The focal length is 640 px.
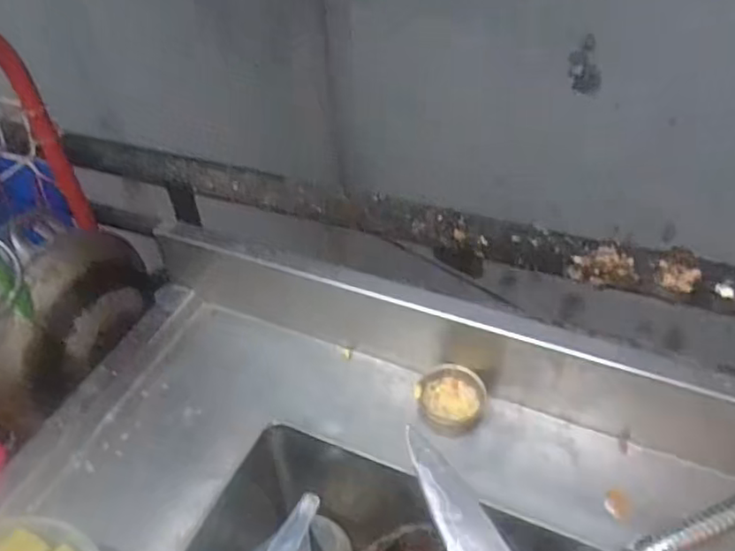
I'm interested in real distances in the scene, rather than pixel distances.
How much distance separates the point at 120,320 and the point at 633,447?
608mm

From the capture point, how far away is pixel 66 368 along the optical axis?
0.749 metres

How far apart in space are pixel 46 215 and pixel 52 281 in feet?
0.292

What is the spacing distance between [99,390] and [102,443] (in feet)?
0.220

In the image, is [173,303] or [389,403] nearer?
[389,403]

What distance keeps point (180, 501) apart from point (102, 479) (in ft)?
0.301

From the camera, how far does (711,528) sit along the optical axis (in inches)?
13.20

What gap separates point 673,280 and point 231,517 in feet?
1.708

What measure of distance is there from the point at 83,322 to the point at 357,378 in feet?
1.094

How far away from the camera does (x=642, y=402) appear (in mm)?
708

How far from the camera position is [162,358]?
30.96 inches

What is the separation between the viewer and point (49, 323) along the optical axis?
72.9cm

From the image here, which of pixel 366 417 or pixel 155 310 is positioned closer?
pixel 366 417

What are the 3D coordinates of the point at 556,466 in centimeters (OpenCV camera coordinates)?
(19.9, 20.1, 68.3)

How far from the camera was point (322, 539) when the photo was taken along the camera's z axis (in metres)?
0.795

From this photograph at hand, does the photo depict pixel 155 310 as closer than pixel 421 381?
No

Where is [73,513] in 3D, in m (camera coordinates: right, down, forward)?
(-0.303, 0.246, 0.645)

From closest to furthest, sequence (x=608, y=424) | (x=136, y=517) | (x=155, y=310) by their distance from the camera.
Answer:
(x=136, y=517) → (x=608, y=424) → (x=155, y=310)

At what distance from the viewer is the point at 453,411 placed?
2.330ft

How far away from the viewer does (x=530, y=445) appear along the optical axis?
701mm

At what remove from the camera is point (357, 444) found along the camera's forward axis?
704 millimetres

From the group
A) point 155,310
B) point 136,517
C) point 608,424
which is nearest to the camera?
point 136,517

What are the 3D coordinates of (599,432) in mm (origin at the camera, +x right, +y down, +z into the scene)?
(251, 171, 709)
